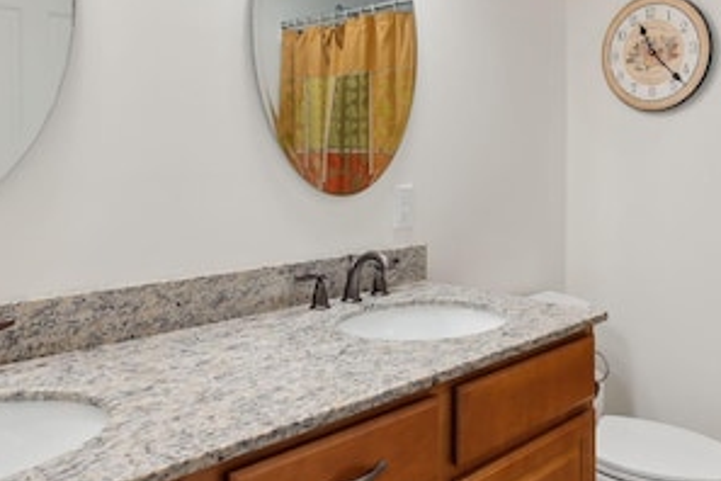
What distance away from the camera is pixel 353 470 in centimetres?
114

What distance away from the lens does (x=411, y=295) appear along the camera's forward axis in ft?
6.25

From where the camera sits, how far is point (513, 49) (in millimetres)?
2355

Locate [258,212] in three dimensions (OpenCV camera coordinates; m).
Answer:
(-0.24, -0.08, 1.71)

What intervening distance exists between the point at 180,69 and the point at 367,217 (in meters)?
0.67

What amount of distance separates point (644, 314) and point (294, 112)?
149 centimetres

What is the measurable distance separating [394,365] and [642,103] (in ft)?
5.21

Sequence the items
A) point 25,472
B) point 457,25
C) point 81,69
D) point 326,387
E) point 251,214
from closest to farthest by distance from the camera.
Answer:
1. point 25,472
2. point 326,387
3. point 81,69
4. point 251,214
5. point 457,25

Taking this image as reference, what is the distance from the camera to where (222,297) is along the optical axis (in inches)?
64.3

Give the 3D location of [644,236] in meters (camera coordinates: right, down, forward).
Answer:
(1.01, -0.02, 2.43)

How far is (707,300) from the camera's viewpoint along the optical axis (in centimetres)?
229

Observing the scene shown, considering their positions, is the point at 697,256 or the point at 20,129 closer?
the point at 20,129

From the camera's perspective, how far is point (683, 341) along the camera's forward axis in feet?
7.77

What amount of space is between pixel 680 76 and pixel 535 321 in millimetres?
1202

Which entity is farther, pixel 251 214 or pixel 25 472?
pixel 251 214

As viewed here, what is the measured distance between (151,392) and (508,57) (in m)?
1.69

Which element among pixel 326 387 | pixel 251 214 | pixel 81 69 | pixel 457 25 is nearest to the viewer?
pixel 326 387

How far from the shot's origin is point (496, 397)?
1.40 m

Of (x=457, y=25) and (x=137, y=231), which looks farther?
(x=457, y=25)

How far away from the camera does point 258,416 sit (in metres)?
1.05

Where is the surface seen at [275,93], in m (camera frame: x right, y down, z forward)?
(-0.20, -0.37, 1.70)

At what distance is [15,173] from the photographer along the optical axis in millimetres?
1347

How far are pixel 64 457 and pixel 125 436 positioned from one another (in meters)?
0.08
